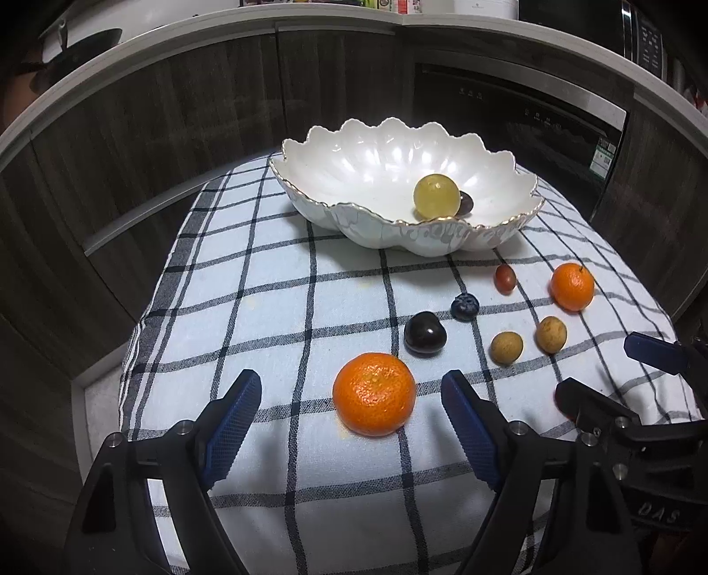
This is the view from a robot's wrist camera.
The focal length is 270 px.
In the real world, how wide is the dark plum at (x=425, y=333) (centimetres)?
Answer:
2.7 centimetres
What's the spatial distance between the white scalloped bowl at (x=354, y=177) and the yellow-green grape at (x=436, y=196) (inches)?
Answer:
5.3 inches
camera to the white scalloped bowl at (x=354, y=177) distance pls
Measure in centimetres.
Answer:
32.4 centimetres
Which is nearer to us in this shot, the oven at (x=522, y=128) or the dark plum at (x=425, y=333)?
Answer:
the dark plum
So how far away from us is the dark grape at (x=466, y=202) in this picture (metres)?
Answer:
0.257 metres
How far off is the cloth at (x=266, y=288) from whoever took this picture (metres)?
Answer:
0.213 metres
